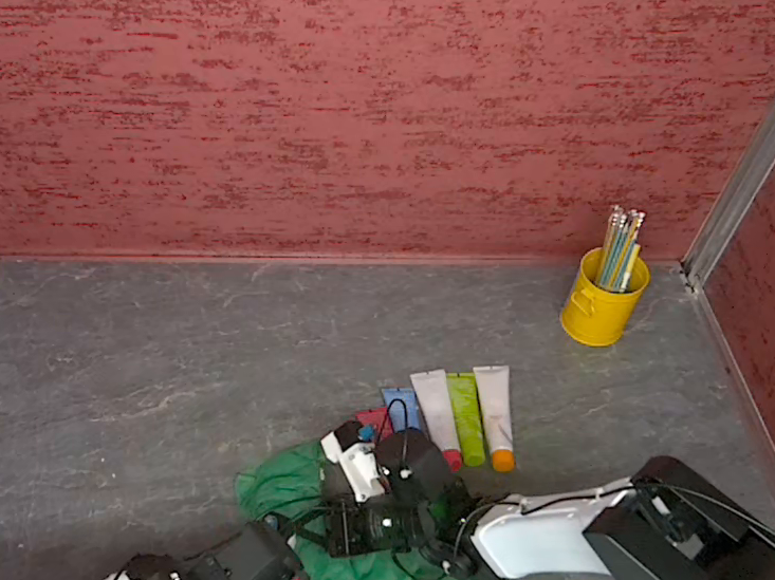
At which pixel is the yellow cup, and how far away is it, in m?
(594, 314), 1.081 m
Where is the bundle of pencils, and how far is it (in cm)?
(622, 241), 105.9 cm
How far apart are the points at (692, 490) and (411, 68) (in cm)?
65.7
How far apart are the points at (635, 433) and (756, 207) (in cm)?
39.5
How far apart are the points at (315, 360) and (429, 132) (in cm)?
36.1
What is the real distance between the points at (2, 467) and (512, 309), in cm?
76.7
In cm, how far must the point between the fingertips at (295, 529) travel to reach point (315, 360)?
28.4
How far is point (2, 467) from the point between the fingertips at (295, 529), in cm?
39.7
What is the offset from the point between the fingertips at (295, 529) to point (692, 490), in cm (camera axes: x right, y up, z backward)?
28.1, 12.4, 37.7
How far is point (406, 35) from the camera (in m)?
0.958
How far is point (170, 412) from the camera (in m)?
1.055
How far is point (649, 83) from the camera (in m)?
1.017
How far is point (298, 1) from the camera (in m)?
0.925
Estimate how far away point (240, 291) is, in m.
1.203
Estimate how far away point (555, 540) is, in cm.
60.5
